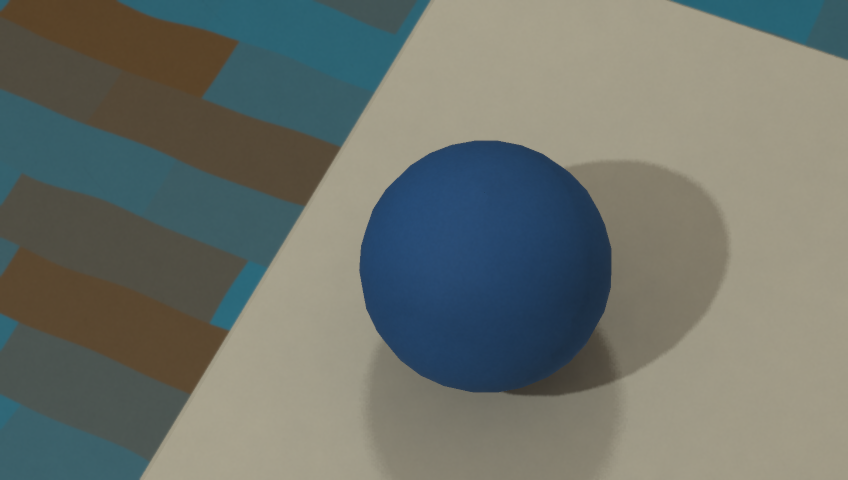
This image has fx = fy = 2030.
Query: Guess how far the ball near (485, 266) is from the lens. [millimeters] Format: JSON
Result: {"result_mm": 503}
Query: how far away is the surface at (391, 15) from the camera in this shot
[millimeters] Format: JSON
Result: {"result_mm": 1654}
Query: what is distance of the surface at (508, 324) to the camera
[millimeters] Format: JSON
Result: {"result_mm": 507}
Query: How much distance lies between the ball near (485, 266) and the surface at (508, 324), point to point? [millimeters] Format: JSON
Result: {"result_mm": 16}
